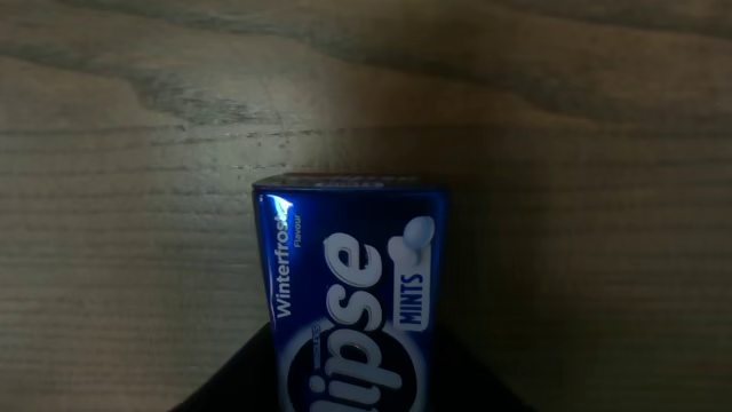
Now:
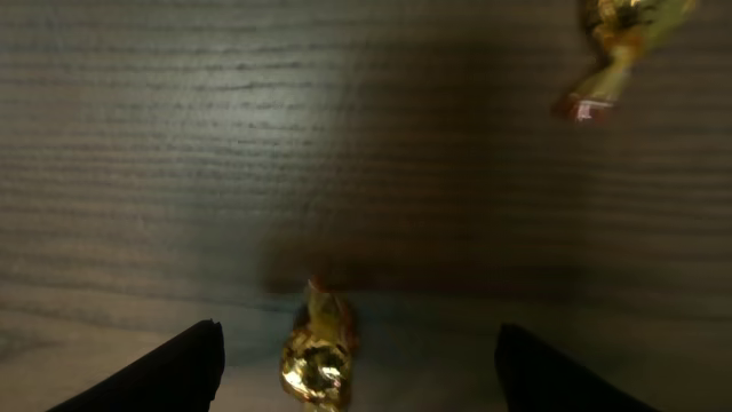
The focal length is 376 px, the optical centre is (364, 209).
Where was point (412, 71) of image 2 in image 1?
out of view
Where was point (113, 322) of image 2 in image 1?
out of view
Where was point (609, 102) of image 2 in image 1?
out of view
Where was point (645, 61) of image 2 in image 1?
out of view
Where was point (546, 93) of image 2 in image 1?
out of view
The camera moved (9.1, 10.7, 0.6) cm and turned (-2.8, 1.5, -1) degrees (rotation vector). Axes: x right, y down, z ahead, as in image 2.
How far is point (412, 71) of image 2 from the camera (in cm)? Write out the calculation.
In image 1: out of view, so can't triangulate
Estimated depth ≈ 10.4 cm
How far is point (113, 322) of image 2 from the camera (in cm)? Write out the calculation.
In image 1: out of view, so can't triangulate
Estimated depth ≈ 12.2 cm
